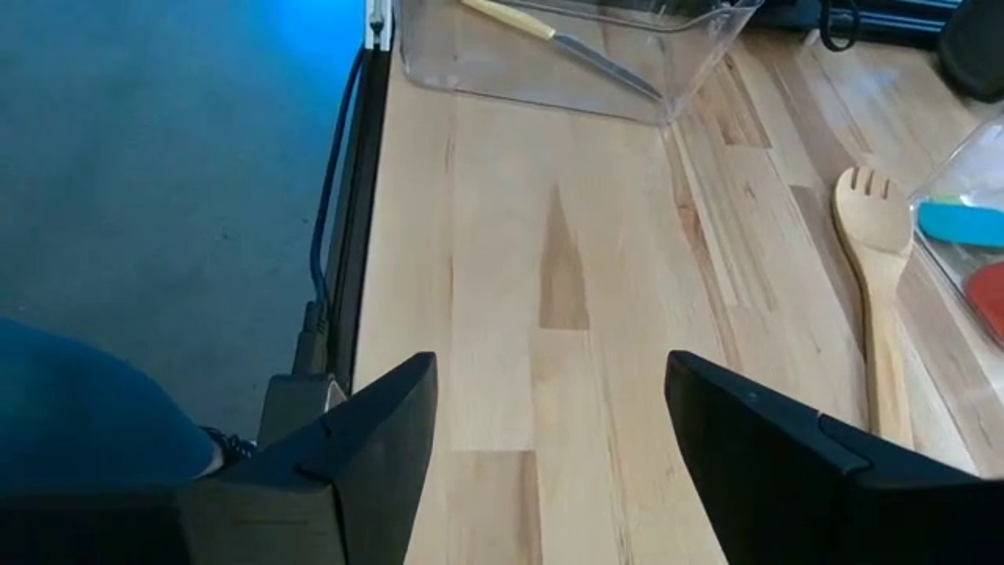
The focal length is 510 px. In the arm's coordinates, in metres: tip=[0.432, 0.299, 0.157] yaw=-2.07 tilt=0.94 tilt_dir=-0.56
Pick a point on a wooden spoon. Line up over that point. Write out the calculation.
Wooden spoon: pixel (873, 217)
Spot straight below the gripper: (502, 503)
Gap right in the image ≈ 0.283 m
Gap up in the image ≈ 0.210 m
Image right, in the arm's axes = (cos(yaw), sin(yaw)) = (cos(-2.07), sin(-2.07)) = (-0.479, -0.878)
Image up, in the arm's axes = (-sin(yaw), cos(yaw)) = (0.878, -0.479)
Move = gap right × image right + gap up × image up = 0.283 × (-0.479, -0.878) + 0.210 × (0.878, -0.479) = (0.049, -0.349) m
Target = tip + move = (0.432, 0.299) + (0.049, -0.349) = (0.481, -0.050) m
Length of the move = √(0.049² + (-0.349)²) = 0.352 m
Lined up already (within 0.02 m)? 0.352 ≥ 0.02, so no
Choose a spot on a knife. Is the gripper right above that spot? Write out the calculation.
Knife: pixel (604, 65)
Spot straight below the gripper: (502, 503)
Gap right in the image ≈ 0.083 m
Gap up in the image ≈ 0.353 m
Image right, in the arm's axes = (cos(yaw), sin(yaw)) = (cos(-2.07), sin(-2.07)) = (-0.479, -0.878)
Image up, in the arm's axes = (-sin(yaw), cos(yaw)) = (0.878, -0.479)
Move = gap right × image right + gap up × image up = 0.083 × (-0.479, -0.878) + 0.353 × (0.878, -0.479) = (0.270, -0.242) m
Target = tip + move = (0.432, 0.299) + (0.270, -0.242) = (0.702, 0.057) m
Length of the move = √(0.270² + (-0.242)²) = 0.363 m
Lined up (within 0.02 m)? 0.363 ≥ 0.02, so no
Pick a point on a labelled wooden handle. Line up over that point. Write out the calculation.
Labelled wooden handle: pixel (887, 385)
Spot straight below the gripper: (502, 503)
Gap right in the image ≈ 0.239 m
Gap up in the image ≈ 0.073 m
Image right, in the arm's axes = (cos(yaw), sin(yaw)) = (cos(-2.07), sin(-2.07)) = (-0.479, -0.878)
Image up, in the arm's axes = (-sin(yaw), cos(yaw)) = (0.878, -0.479)
Move = gap right × image right + gap up × image up = 0.239 × (-0.479, -0.878) + 0.073 × (0.878, -0.479) = (-0.050, -0.245) m
Target = tip + move = (0.432, 0.299) + (-0.050, -0.245) = (0.382, 0.054) m
Length of the move = √((-0.050)² + (-0.245)²) = 0.250 m
Lined up already (within 0.02 m)? 0.250 ≥ 0.02, so no
